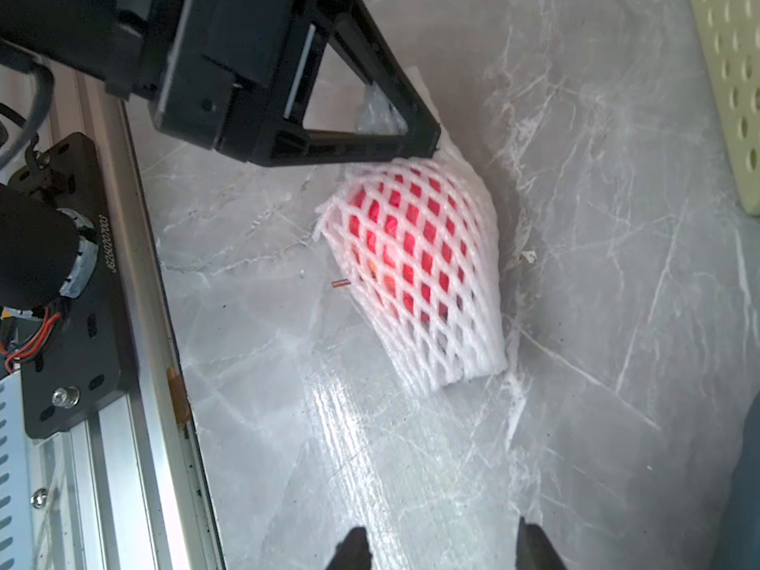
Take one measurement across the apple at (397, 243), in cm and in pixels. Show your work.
Actual span: about 5.1 cm
Edges: (351, 237), (468, 254)
Span in the image = sqrt((468 - 351)^2 + (254 - 237)^2) = 118 px
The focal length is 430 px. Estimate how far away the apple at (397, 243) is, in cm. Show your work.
Depth = focal length * actual span / span in the image = 430 * 5.1 / 118 = 18.6 cm
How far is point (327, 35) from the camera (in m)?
0.143
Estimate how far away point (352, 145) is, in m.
0.167
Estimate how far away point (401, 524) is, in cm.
19.6
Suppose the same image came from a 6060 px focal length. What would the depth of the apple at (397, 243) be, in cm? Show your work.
Depth = focal length * actual span / span in the image = 6060 * 5.1 / 118 = 261.9 cm
